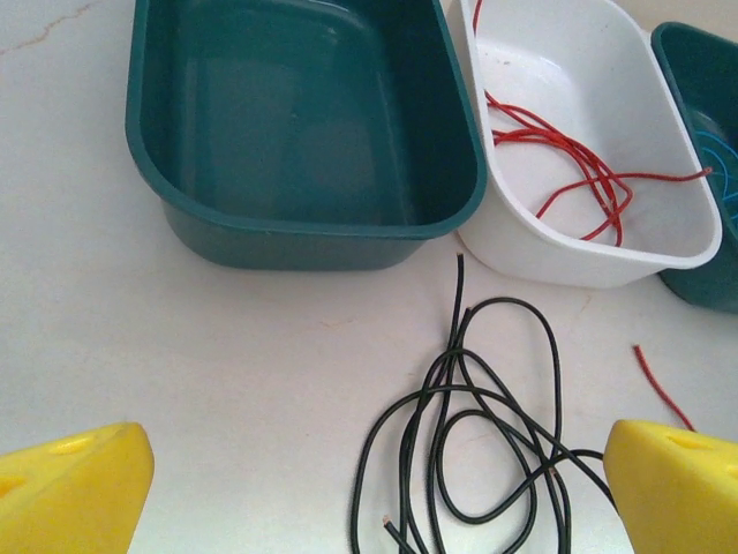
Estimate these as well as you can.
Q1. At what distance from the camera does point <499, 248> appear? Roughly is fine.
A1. 0.26 meters

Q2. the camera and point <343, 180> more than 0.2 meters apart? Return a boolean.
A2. true

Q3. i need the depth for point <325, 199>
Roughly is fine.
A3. 0.26 meters

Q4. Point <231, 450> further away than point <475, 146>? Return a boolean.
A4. false

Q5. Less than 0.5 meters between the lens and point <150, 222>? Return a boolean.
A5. true

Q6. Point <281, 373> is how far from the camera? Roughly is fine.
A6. 0.22 meters

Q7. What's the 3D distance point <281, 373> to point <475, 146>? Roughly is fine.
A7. 0.15 meters

